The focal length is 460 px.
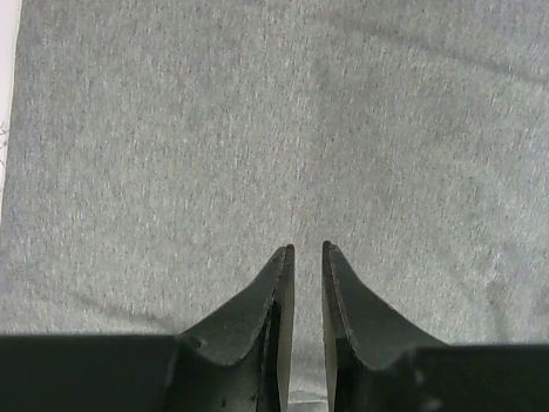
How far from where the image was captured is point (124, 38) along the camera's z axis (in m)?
0.267

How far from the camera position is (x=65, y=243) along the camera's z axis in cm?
30.8

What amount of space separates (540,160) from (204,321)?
0.278 meters

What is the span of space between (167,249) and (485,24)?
0.799 ft

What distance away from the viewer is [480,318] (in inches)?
12.83

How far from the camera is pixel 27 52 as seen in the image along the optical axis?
27.0cm

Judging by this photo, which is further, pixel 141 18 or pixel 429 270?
pixel 429 270

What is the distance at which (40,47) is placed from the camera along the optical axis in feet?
0.883

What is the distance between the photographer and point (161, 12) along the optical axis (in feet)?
0.861

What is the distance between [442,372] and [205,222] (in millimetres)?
277

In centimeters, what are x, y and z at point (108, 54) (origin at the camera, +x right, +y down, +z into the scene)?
(-9.5, -8.7, 27.0)

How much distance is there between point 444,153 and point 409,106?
0.126 ft

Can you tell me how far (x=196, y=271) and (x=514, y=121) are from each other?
23.0cm

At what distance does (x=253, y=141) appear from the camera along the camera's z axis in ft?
0.939

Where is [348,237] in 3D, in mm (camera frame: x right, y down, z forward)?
(50, 21, 307)

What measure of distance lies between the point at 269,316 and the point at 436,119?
0.229 meters

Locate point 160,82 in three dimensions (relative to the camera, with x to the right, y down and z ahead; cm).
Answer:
(-6.7, -7.3, 27.5)

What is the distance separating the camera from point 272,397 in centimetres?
8.1

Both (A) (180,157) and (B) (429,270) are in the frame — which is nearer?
(A) (180,157)

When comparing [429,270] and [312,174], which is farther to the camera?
[429,270]

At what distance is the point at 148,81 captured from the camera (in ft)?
0.902

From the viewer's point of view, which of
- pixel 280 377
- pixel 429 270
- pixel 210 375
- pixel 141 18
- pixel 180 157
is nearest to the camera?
pixel 210 375

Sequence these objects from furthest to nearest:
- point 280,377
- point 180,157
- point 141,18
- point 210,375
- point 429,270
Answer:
point 429,270
point 180,157
point 141,18
point 280,377
point 210,375
